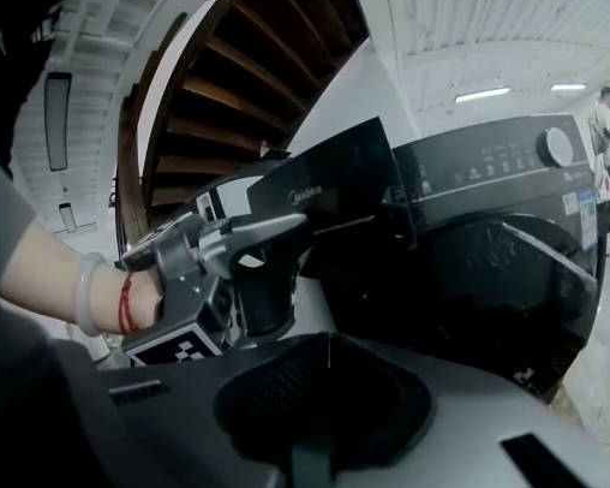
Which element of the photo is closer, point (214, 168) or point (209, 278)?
point (209, 278)

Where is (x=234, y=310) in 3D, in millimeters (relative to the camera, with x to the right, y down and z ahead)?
(-61, 56, 147)

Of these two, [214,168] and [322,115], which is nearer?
[214,168]

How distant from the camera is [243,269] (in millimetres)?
173

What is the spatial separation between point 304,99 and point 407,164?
1.963 meters

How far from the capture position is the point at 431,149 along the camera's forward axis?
0.696ft

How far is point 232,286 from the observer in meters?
0.159

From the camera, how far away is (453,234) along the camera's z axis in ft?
0.648

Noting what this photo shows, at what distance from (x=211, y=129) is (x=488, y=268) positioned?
167.6 centimetres

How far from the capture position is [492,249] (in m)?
0.163

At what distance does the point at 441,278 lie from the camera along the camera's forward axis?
21.9cm

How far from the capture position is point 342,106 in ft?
4.990

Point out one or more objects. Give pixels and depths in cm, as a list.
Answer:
- washing machine (488, 249): 16.7 cm

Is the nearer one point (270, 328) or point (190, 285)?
point (190, 285)

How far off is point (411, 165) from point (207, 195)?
26.18 inches

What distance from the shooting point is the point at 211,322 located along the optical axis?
10.8 centimetres

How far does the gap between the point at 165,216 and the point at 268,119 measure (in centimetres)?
126.0

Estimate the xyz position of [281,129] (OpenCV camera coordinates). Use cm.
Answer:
(-25.7, -112.8, 162.5)
